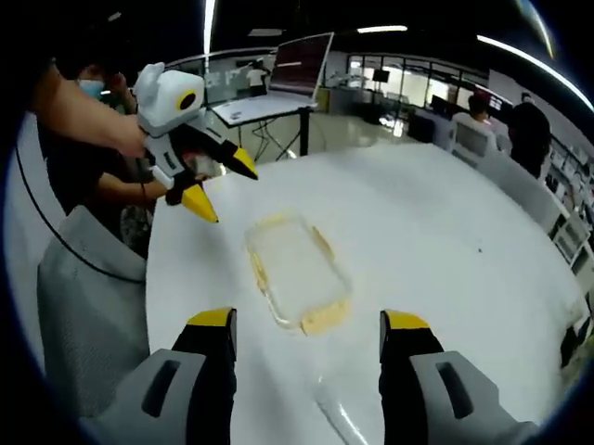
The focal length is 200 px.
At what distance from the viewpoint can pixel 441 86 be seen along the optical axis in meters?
3.10

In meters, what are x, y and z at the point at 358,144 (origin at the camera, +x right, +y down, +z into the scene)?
(0.835, -1.282, 2.832)

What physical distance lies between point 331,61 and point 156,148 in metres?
6.11

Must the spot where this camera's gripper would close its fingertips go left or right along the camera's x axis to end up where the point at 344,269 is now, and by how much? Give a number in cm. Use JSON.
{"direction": "right", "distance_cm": 4.4}

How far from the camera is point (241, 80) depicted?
397.0 centimetres

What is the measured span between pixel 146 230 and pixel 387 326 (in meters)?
0.66

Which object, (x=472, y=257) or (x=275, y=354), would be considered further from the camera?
(x=472, y=257)

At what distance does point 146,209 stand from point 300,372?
1.871 feet

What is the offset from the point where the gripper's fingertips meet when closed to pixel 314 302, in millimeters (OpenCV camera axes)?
(-1, 41, 105)

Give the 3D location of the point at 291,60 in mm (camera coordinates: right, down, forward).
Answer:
(-48, -576, 505)

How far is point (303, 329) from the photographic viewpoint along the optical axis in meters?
0.20

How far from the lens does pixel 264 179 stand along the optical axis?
1.489 ft

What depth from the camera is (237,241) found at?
0.31 metres

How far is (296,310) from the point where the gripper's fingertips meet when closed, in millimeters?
110

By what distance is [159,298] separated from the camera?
0.21m

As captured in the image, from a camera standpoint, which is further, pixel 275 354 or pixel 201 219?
pixel 201 219

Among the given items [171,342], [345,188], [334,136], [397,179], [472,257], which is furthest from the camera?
[334,136]

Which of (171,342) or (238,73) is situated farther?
(238,73)

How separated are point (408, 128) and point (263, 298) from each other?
462.5 cm

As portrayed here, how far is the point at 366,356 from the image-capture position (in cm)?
17.9

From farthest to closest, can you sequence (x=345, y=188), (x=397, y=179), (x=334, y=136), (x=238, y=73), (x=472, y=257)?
(x=238, y=73) > (x=334, y=136) > (x=397, y=179) > (x=345, y=188) > (x=472, y=257)

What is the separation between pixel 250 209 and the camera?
367 millimetres

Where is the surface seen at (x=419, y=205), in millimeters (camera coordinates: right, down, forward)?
(257, -46, 393)

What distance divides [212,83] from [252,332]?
226.23 inches

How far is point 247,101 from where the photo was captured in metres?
0.58

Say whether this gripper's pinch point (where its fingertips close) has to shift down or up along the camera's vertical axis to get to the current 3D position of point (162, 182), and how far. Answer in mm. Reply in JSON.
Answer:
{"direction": "up", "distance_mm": 103}

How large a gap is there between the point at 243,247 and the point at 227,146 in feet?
0.51
